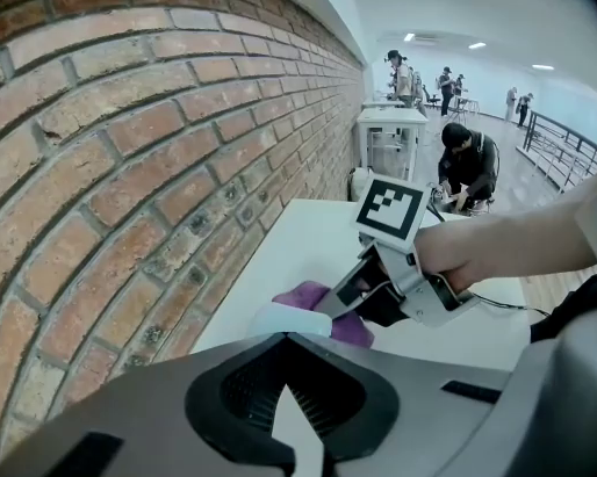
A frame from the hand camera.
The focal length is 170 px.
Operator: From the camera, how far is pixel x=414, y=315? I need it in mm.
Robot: 154
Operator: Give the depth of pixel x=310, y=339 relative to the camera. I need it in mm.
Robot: 91
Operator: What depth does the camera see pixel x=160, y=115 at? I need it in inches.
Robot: 7.2
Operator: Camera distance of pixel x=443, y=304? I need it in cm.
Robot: 13.8
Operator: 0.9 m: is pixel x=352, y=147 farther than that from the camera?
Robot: Yes
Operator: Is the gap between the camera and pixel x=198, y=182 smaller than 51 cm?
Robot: Yes
